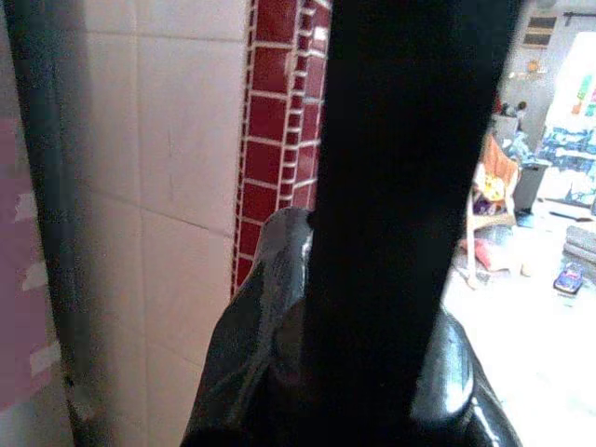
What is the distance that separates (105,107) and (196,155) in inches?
6.96

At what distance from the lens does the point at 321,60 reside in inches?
16.32

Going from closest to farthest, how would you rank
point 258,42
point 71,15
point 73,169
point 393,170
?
point 393,170 → point 258,42 → point 71,15 → point 73,169

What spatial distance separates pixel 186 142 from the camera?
49.6 cm

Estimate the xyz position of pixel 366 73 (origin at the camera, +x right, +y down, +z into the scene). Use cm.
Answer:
(0.8, -1.9, 4.7)

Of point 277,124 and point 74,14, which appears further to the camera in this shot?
point 74,14

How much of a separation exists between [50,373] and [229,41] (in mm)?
582

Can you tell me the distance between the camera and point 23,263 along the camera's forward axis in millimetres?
529

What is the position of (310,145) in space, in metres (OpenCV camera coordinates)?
(0.013, -0.093, 0.457)

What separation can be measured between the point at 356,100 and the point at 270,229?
0.046 metres

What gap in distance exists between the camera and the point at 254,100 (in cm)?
42.1

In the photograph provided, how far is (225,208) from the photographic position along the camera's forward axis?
1.615ft

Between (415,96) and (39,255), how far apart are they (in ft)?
2.115

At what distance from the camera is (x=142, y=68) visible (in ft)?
1.623

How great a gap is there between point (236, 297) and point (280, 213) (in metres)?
0.025

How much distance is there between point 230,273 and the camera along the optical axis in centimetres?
51.5

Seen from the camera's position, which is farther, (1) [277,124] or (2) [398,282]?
(1) [277,124]

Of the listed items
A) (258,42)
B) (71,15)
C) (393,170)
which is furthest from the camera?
(71,15)

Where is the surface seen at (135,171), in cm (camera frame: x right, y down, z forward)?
(-24.4, -7.5, 55.8)

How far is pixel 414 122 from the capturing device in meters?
0.047

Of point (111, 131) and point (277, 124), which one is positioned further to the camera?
point (111, 131)

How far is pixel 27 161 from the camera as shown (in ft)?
1.655
